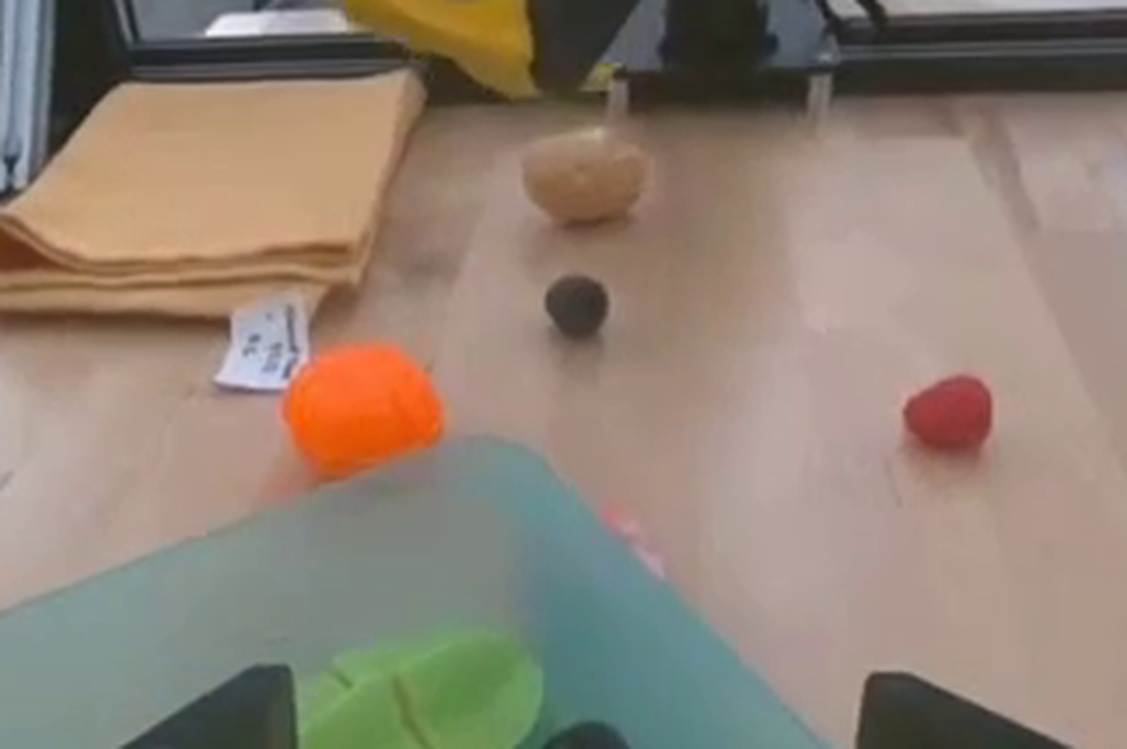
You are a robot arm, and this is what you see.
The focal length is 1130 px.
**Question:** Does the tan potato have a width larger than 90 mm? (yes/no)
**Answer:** No.

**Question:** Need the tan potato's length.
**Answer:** It measures roughly 56 mm.

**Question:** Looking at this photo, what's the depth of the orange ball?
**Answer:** About 364 mm from the camera.

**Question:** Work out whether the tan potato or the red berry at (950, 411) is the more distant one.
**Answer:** Looks like the tan potato.

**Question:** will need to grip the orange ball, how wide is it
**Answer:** Around 47 mm across.

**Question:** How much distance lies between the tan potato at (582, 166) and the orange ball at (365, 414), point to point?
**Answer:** The distance is about 198 mm.

